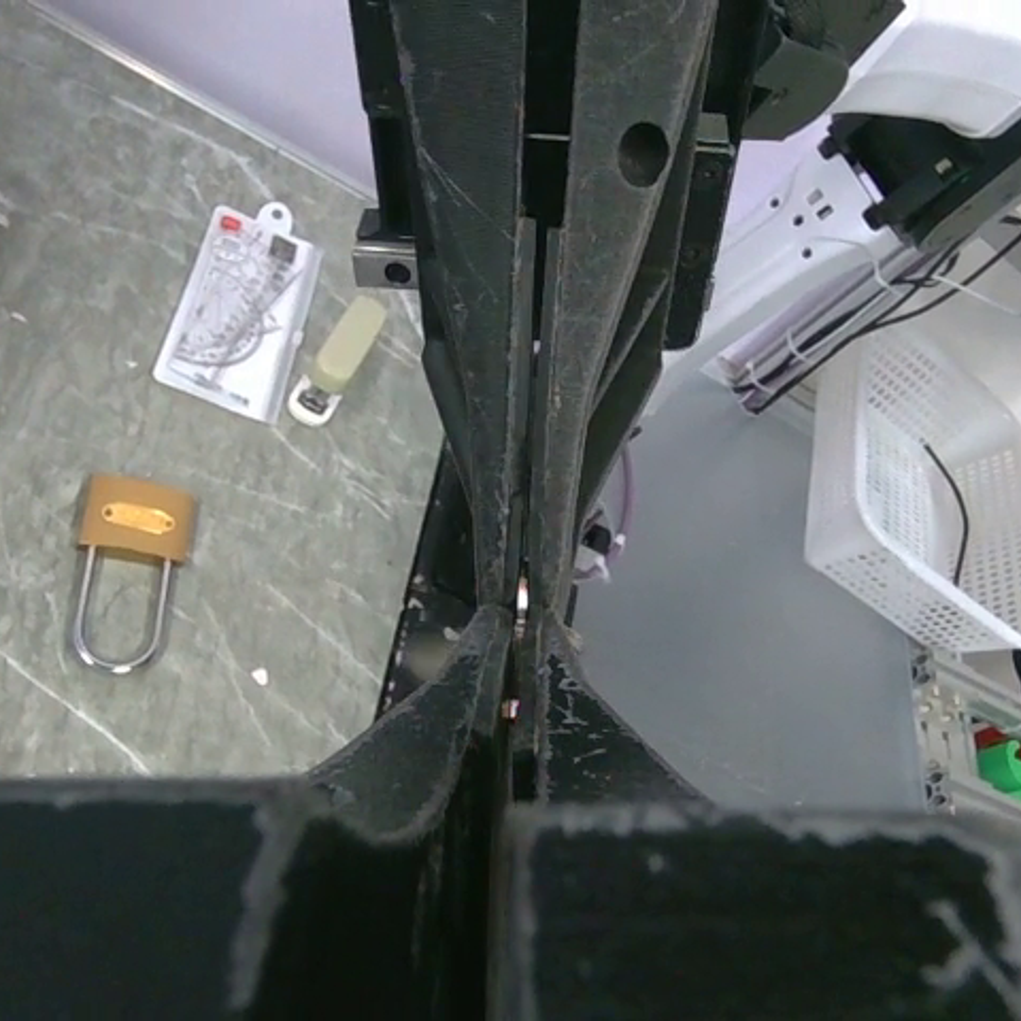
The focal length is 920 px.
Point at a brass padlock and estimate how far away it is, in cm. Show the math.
Position in the image: (135, 511)
Opposite edges: (112, 673), (143, 482)
Span in the image = sqrt((143 - 112)^2 + (673 - 482)^2) = 193 px
Real span: about 11.0 cm
Depth = focal length * real span / span in the image = 920 * 11.0 / 193 = 52.4 cm
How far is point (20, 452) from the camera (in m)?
0.516
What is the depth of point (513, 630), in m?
0.131
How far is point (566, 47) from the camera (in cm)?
14.0
